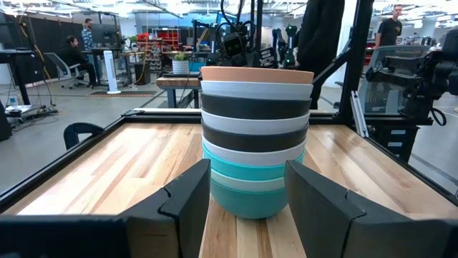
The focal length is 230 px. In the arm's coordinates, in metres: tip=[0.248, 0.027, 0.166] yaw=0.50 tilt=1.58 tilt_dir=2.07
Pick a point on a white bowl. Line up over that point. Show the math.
White bowl: pixel (260, 90)
Where the gripper would land: below the image
Error right in the image ≈ 0.021 m
Error up in the image ≈ 0.142 m
Image right, in the arm's axes = (cos(yaw), sin(yaw)) = (cos(0.50), sin(0.50)) = (0.878, 0.479)
Image up, in the arm's axes = (-sin(yaw), cos(yaw)) = (-0.479, 0.878)
Move = error right * image right + error up * image up = 0.021 * (0.878, 0.479) + 0.142 * (-0.479, 0.878) = (-0.050, 0.135) m
Goal = tip + move = (0.248, 0.027) + (-0.050, 0.135) = (0.198, 0.162) m
Distance to move = sqrt((-0.050)^2 + 0.135^2) = 0.144 m
Lined up to begin with (within 0.02 m)? 0.144 >= 0.02, so no
